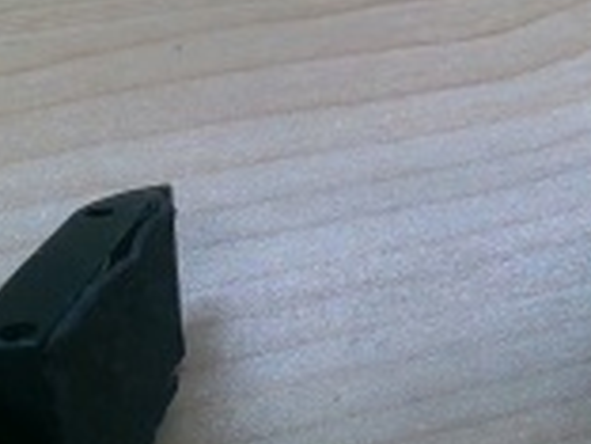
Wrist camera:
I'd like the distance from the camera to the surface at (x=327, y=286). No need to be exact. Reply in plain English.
Roughly 11cm.

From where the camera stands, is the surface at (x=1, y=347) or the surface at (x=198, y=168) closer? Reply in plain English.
The surface at (x=1, y=347) is in front.

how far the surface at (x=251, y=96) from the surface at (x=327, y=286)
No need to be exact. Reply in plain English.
That's roughly 3cm.

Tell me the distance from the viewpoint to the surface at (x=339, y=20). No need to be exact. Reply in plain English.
About 14cm.

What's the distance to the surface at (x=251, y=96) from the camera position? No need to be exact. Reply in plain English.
It's roughly 13cm from the lens.

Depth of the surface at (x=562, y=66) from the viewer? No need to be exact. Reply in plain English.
About 13cm.

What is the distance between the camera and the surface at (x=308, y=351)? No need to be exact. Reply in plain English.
Roughly 11cm.

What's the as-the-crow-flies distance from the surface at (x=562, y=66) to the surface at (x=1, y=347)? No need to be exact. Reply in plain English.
Looks like 10cm.

